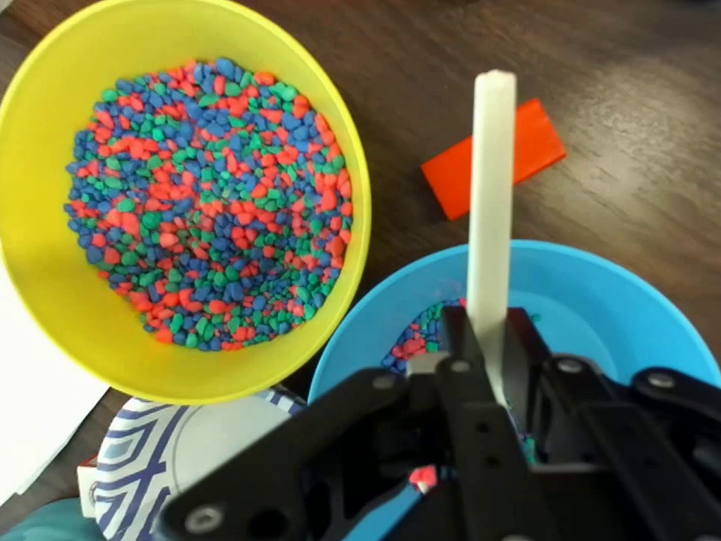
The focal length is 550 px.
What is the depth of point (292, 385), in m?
0.311
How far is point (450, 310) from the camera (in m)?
0.165
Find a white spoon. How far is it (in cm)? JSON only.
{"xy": [493, 188], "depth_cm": 15.1}
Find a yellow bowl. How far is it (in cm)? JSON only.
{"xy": [27, 173], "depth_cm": 25.7}
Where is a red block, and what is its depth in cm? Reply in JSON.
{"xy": [538, 146], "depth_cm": 24.5}
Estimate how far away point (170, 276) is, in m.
0.286
